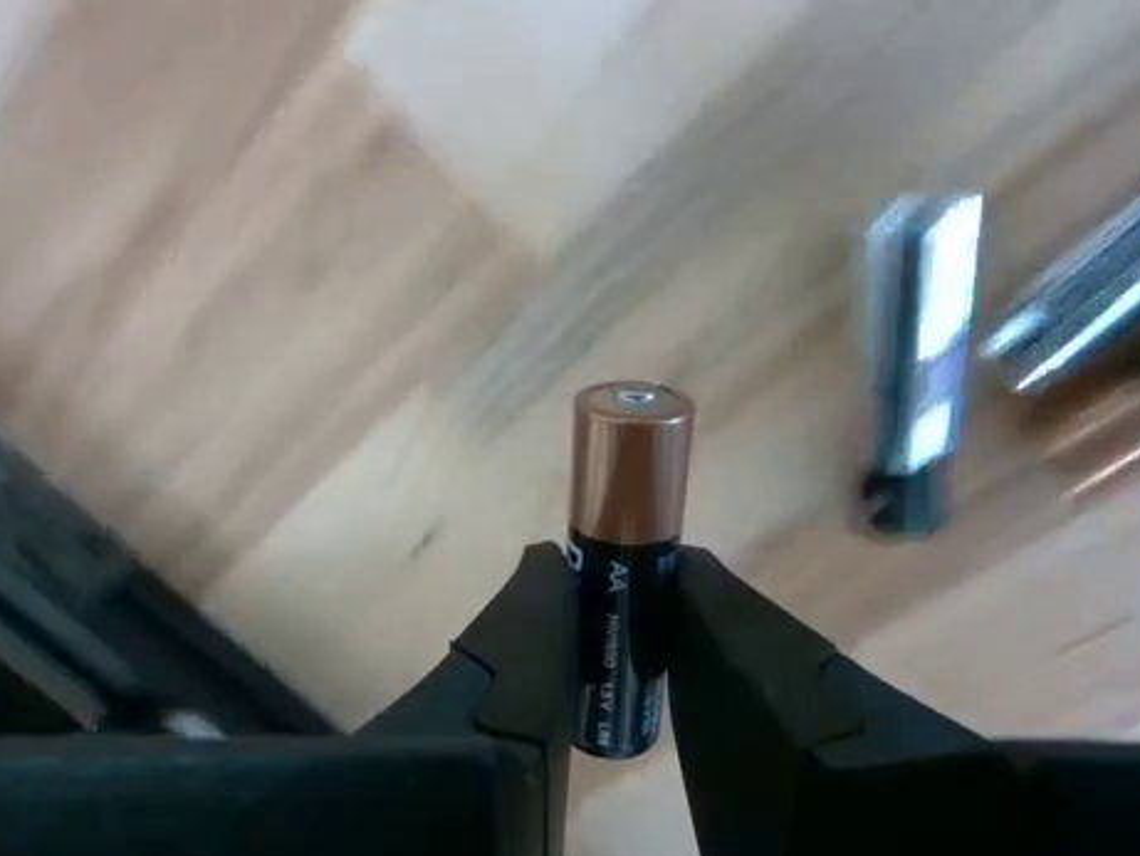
**Question:** A person stands across from the camera looking straight at it. To that person, is the copper-topped black battery at (631, 416) on the right or left side of the silvery cylindrical battery at (923, 238)?
**Answer:** Right

**Question:** If the image were rotated 180 degrees, which side of the silvery cylindrical battery at (923, 238) would the copper-topped black battery at (631, 416) be on, left or right?
**Answer:** Right

